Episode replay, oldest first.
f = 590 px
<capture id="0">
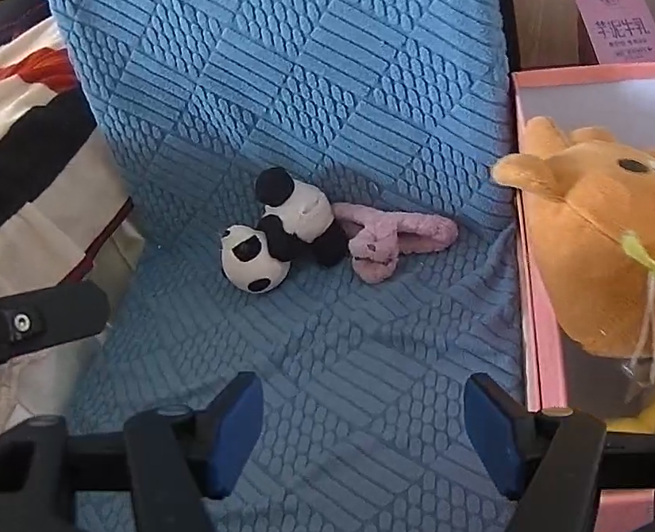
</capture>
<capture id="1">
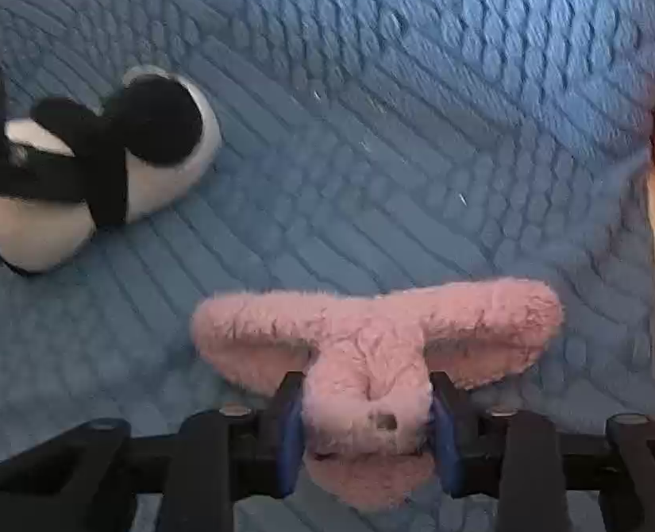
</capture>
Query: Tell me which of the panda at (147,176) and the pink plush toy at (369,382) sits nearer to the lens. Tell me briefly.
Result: The pink plush toy, it seems.
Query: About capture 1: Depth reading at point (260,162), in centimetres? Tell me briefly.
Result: 21.0cm, roughly.
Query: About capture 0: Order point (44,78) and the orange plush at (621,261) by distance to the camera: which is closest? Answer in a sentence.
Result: It's the orange plush at (621,261).
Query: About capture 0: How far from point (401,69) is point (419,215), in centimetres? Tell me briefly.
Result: Just about 10.7cm.
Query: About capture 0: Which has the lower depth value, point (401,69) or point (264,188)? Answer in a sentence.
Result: Point (401,69) is closest.
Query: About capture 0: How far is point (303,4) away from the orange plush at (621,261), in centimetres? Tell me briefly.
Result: roughly 26.9cm
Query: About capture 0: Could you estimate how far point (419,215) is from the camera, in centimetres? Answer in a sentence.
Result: Its depth is about 42.2cm.
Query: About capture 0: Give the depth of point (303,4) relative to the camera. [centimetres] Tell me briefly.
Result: Around 36.2cm.
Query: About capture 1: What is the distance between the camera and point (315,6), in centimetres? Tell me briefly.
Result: Somewhere near 20.3cm.
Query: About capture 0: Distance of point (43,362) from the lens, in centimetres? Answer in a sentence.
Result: I'd estimate 45.3cm.
